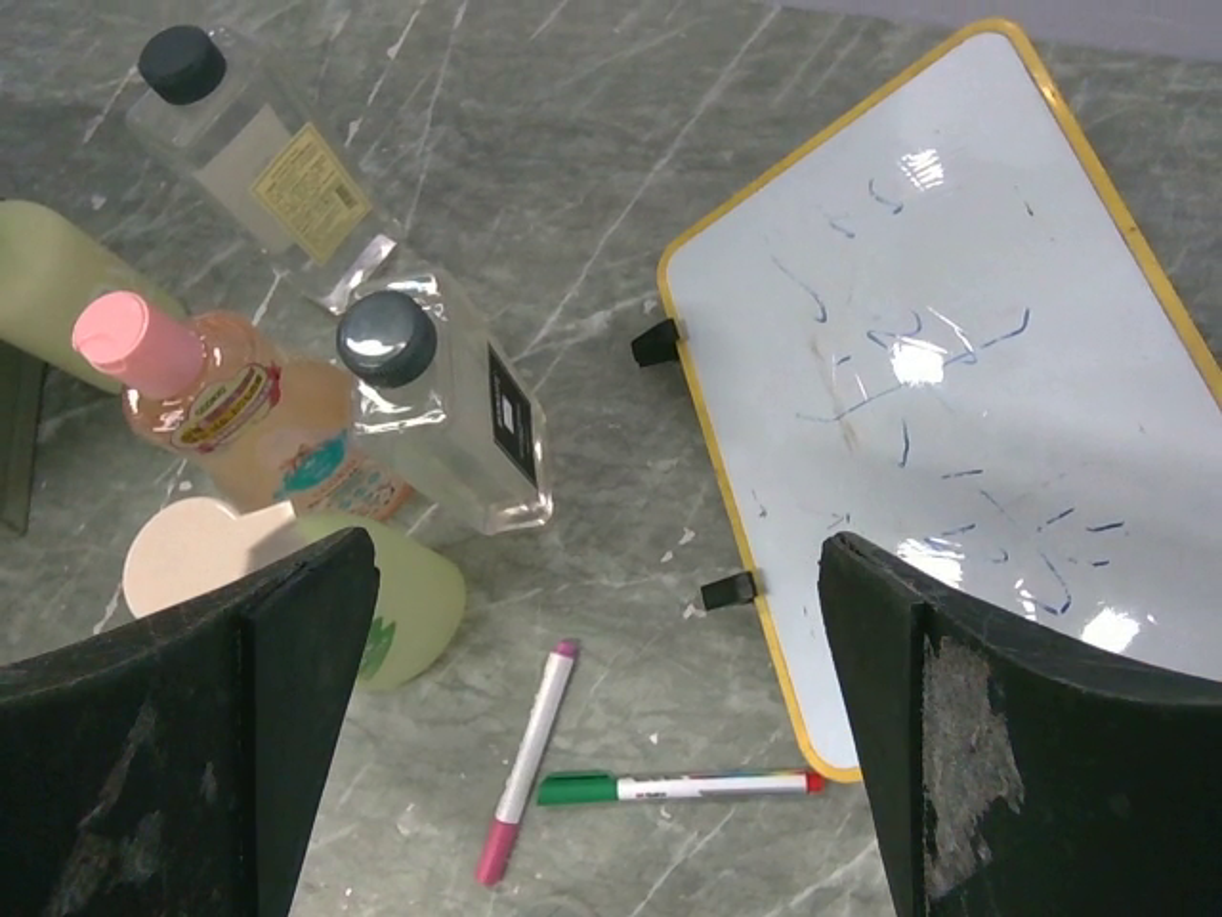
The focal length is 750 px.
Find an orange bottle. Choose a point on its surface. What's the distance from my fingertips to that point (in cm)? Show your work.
Where the fingertips would meet: pixel (609, 538), depth: about 14.9 cm
Orange bottle: pixel (260, 415), depth: about 31.5 cm
Forward = object depth - fingertip depth = 31.5 - 14.9 = 16.6 cm
Right of the fingertips: about -15.0 cm
Down from the fingertips: about -3.3 cm
Straight-line distance = sqrt(forward^2 + right^2 + down^2) = sqrt(16.6^2 + (-15.0)^2 + (-3.3)^2) = 22.6 cm
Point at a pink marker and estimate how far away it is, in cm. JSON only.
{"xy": [503, 831], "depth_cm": 37.4}
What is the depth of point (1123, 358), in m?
0.285
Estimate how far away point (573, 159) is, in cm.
51.2
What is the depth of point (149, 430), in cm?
29.8
